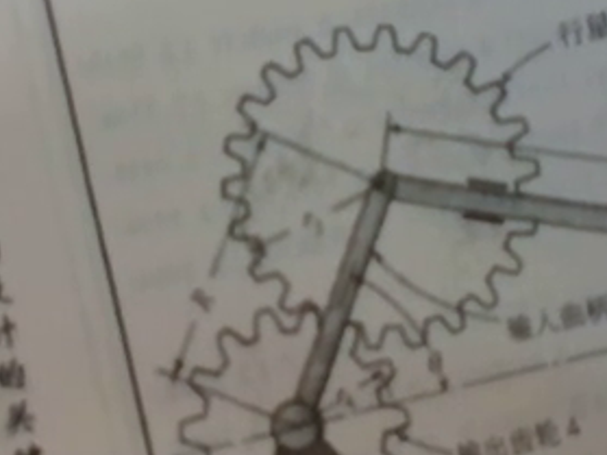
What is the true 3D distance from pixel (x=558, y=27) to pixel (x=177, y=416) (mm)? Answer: 52
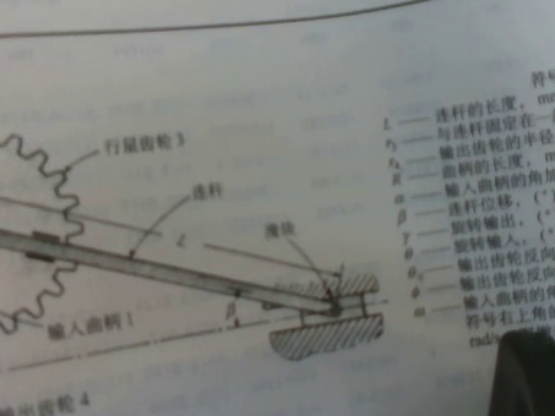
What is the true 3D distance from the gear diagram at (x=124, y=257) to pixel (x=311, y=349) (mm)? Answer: 30
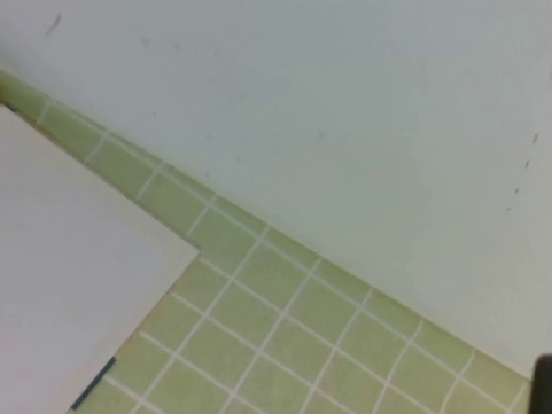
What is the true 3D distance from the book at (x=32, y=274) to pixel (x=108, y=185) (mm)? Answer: 92
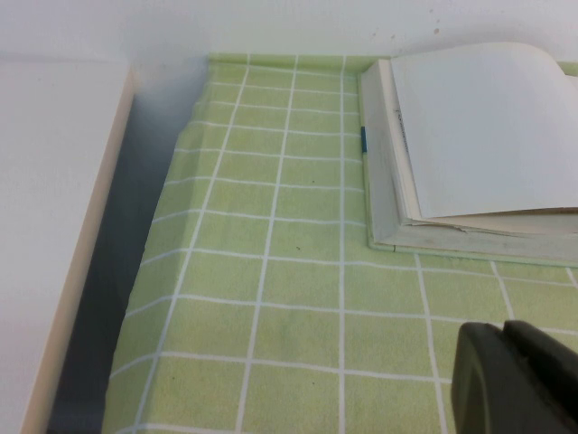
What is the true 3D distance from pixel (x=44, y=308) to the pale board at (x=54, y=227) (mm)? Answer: 82
